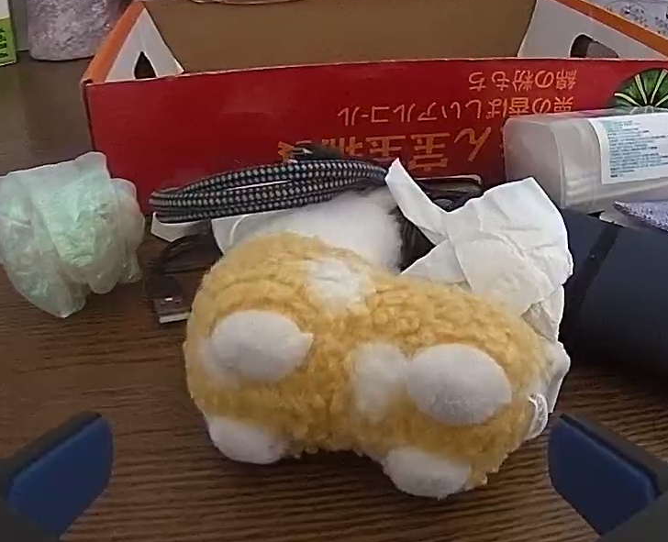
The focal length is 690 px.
Measured from the camera, the yellow plush toy at pixel column 365, row 360 is 17 cm away.
The vector from the green wad at pixel column 62, row 232 to the red cardboard box at pixel column 392, row 113 has a length of 17 cm.
Of the two, the red cardboard box at pixel column 392, row 113 and the green wad at pixel column 62, row 232, the farther is the red cardboard box.
